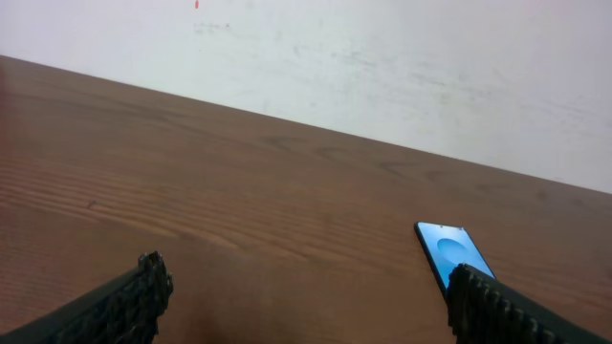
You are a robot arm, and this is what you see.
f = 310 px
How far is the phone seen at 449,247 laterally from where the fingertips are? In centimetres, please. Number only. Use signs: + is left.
-17.6

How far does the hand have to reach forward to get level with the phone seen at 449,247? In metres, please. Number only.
0.232

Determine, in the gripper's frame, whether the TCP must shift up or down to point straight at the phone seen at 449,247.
down

